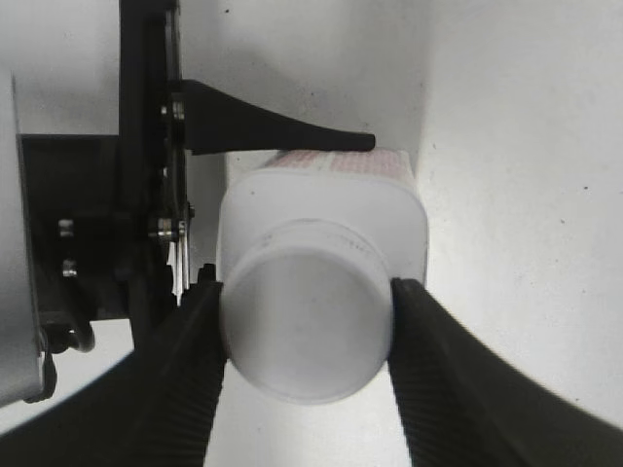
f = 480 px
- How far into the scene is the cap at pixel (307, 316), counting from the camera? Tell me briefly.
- It's about 9.8 cm away.
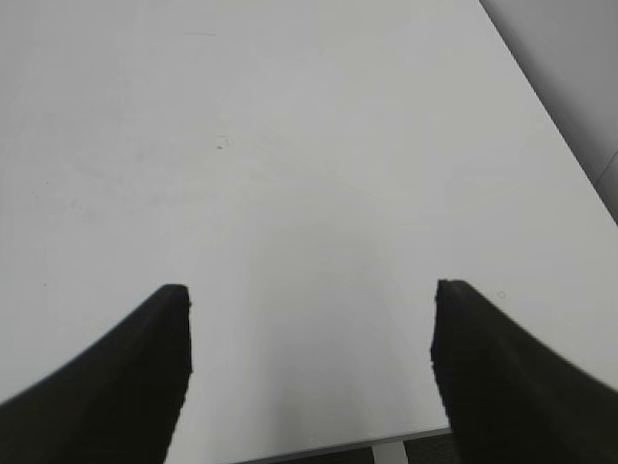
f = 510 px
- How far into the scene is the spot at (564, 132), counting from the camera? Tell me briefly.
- It's about 47.8 cm away.
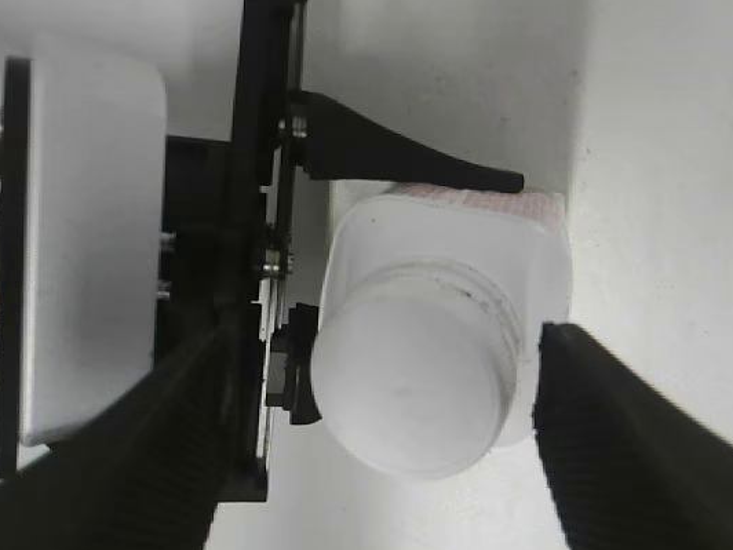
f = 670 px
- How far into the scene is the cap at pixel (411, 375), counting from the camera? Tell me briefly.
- It's about 12.2 cm away.
